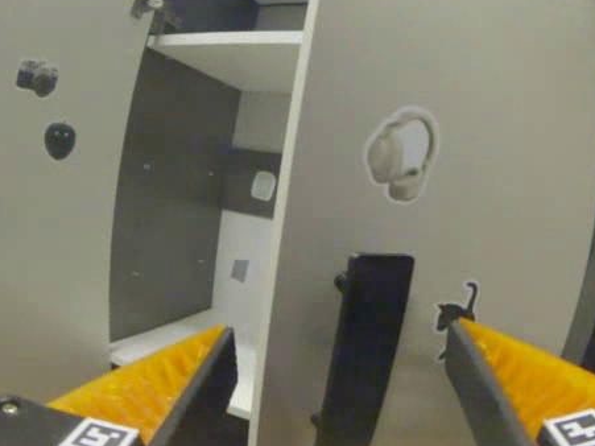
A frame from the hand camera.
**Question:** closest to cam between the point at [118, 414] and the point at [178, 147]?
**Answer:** point at [118, 414]

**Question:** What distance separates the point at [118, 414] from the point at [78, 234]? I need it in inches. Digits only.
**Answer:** 14.1

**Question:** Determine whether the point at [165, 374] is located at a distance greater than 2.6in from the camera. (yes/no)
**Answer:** yes

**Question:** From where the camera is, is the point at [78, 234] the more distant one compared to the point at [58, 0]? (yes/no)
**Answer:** yes

